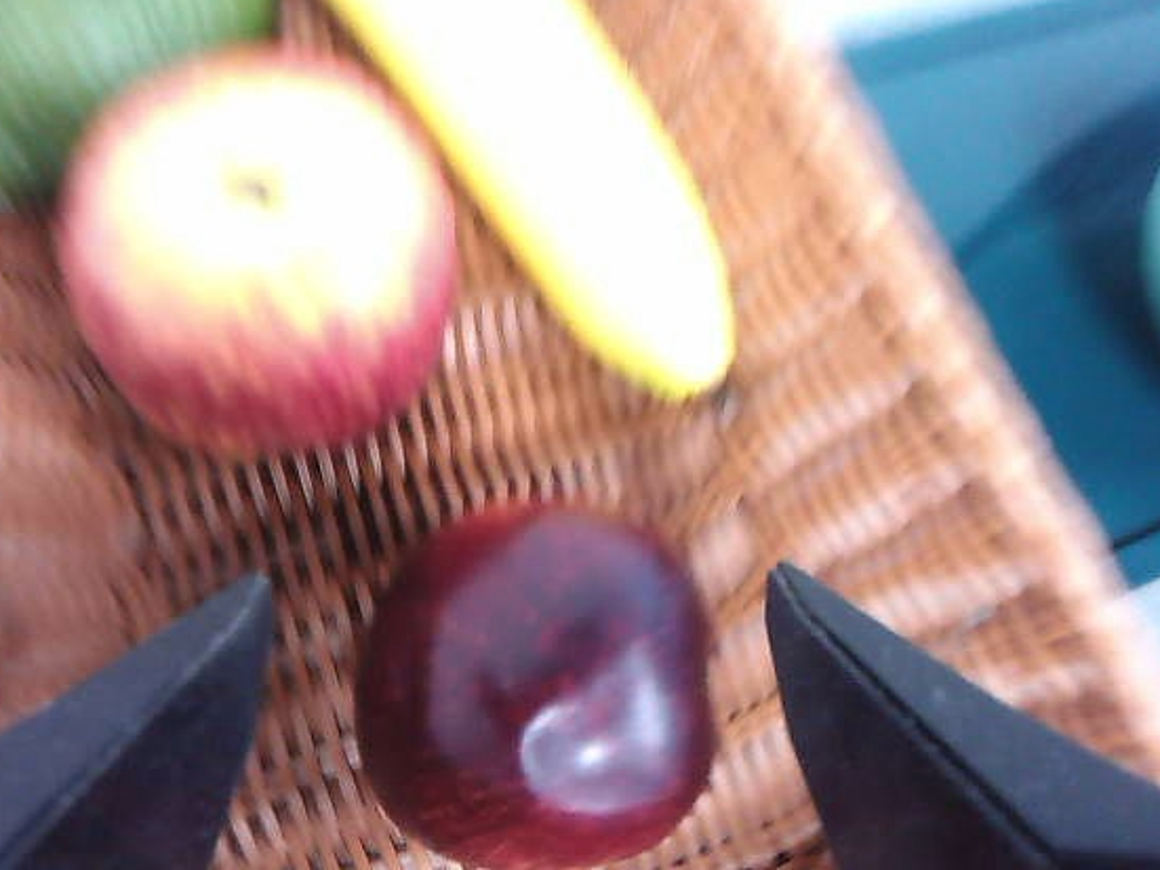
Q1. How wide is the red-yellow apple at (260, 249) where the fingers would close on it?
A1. 66 millimetres, roughly.

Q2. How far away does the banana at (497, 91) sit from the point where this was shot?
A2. The camera is 193 millimetres from the banana at (497, 91).

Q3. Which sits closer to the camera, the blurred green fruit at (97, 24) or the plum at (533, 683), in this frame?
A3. The plum is nearer the lens.

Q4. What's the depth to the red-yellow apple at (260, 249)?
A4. Roughly 153 millimetres from the viewpoint.

